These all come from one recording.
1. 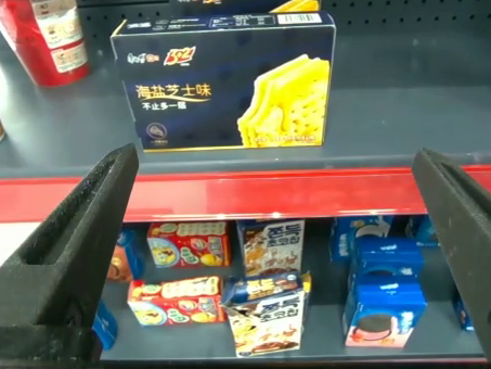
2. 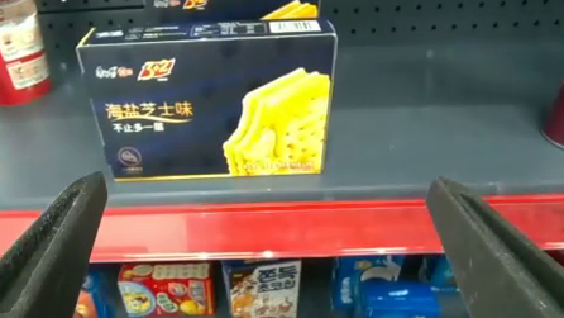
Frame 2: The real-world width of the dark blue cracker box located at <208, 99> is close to 10.4 cm.
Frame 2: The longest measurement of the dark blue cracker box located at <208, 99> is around 15.6 cm.
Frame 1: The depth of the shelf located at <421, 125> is 33.0 cm.
